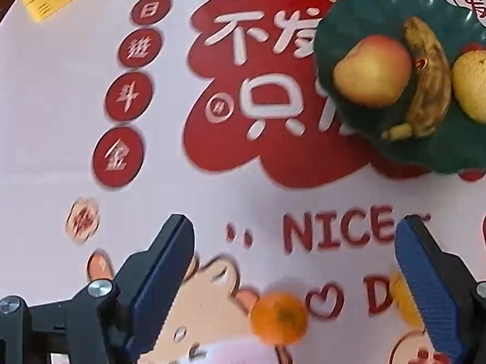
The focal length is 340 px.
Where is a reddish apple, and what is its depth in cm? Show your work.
Position in the image: (370, 76)
Endpoints: (352, 48), (399, 96)
Apparent size = sqrt((399 - 352)^2 + (96 - 48)^2) = 67 px
Physical size: about 5.6 cm
Depth = focal length * physical size / apparent size = 340 * 5.6 / 67 = 28.4 cm
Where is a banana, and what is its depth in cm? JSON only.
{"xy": [432, 96], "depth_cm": 28.2}
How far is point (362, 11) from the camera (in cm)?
36.1
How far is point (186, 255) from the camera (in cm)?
10.7
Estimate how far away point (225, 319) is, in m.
0.224
